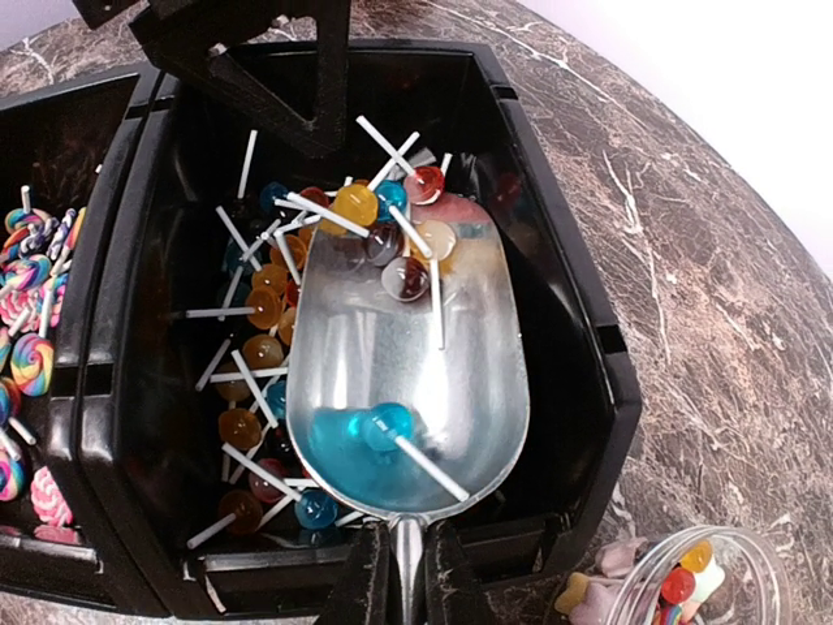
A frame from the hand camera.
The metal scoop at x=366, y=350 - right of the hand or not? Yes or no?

No.

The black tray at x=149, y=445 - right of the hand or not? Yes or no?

No.

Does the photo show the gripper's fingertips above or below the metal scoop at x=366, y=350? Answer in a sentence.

The gripper's fingertips appear below the metal scoop at x=366, y=350 in the photo.

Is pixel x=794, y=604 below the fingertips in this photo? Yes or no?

Yes.

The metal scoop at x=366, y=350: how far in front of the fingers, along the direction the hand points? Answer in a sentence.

The forward offset of the metal scoop at x=366, y=350 from the gripper's fingertips along the gripper's axis is 0.041 meters.

